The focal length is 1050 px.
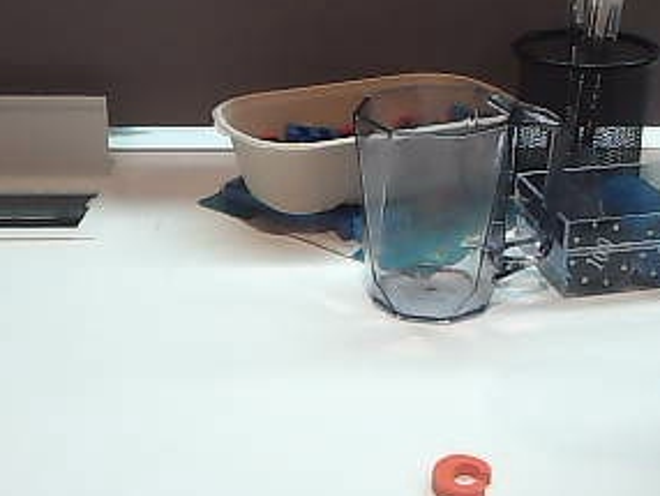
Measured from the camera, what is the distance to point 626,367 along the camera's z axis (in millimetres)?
483

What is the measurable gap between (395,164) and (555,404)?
13.1 cm

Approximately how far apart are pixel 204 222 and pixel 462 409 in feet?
0.807

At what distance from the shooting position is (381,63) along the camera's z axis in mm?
713

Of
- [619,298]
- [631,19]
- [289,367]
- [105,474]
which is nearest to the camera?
[105,474]

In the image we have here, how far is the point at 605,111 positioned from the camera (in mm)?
628

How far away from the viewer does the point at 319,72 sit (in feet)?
2.357

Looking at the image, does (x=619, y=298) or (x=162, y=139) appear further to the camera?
(x=162, y=139)

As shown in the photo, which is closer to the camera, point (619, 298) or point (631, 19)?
point (619, 298)

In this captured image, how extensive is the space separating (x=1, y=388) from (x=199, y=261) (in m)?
0.146

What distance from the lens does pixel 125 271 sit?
582mm

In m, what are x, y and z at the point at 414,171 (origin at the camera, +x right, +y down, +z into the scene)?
(0.040, -0.036, 0.491)

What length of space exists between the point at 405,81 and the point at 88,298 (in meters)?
0.264

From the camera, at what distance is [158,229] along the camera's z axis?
634 millimetres

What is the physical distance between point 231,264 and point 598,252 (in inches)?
7.88

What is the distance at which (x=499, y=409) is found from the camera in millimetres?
456

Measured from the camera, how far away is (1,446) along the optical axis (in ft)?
1.440

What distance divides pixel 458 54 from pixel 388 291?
243mm

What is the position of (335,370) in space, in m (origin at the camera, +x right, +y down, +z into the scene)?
(0.003, 0.056, 0.486)

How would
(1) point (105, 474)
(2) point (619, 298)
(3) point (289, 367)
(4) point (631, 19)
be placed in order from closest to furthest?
(1) point (105, 474), (3) point (289, 367), (2) point (619, 298), (4) point (631, 19)

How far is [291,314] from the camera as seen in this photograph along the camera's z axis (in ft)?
1.755

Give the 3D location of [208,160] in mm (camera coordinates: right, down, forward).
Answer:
(-86, -62, 742)

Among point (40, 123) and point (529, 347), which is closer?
point (529, 347)
